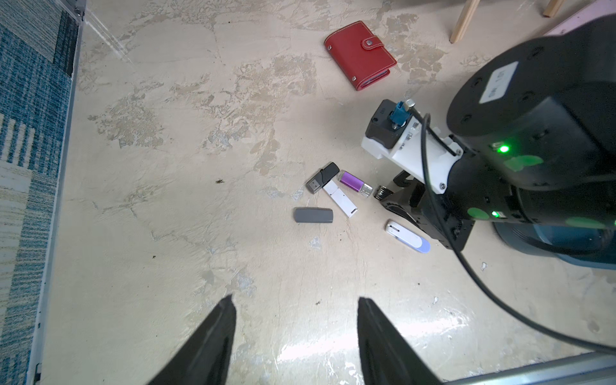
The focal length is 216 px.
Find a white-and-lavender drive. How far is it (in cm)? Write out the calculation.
Location: (407, 236)
Edges: (386, 225), (429, 250)
Span in the image = √((429 - 386)² + (250 - 225)²) = 50 px
True span ≈ 6.6 cm
Distance = focal length × true span / span in the image = 216 × 6.6 / 50 = 28.5 cm
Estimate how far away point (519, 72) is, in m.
0.119
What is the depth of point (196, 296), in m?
0.287
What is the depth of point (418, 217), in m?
0.223
